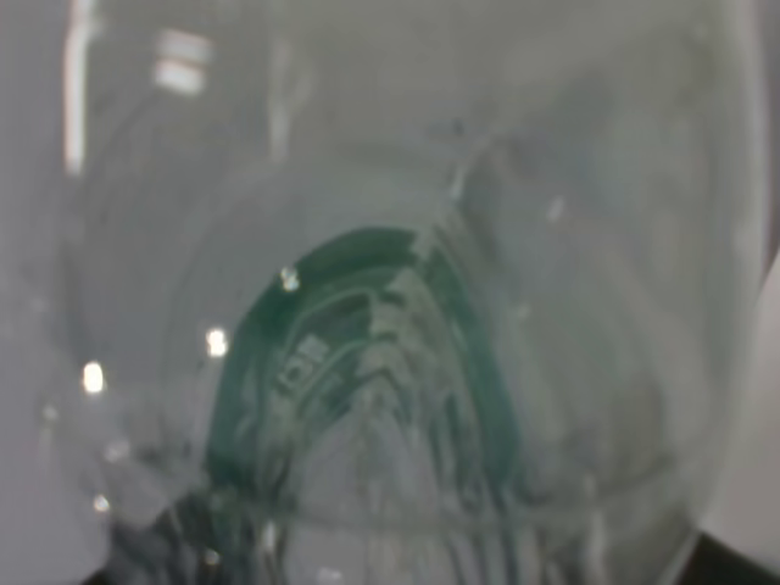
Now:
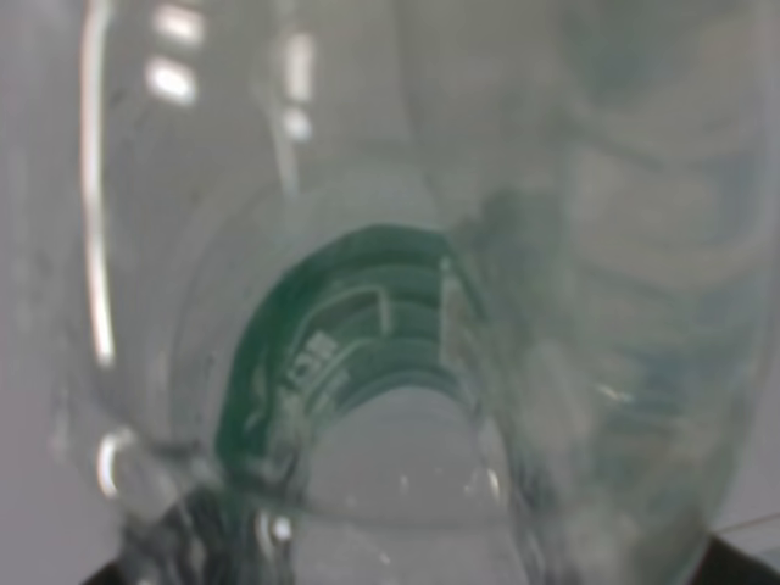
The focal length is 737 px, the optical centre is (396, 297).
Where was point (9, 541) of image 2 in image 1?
out of view
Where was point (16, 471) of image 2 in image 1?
out of view
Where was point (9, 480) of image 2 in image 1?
out of view
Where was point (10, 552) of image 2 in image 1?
out of view
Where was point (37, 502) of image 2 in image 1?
out of view
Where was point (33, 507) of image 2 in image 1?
out of view
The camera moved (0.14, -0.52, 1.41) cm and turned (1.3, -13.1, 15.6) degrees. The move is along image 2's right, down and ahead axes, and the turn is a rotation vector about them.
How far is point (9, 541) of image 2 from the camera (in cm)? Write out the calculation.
In image 1: out of view, so can't triangulate
Estimated depth ≈ 34.1 cm
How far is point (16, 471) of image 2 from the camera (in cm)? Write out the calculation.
In image 1: out of view, so can't triangulate
Estimated depth ≈ 34.2 cm
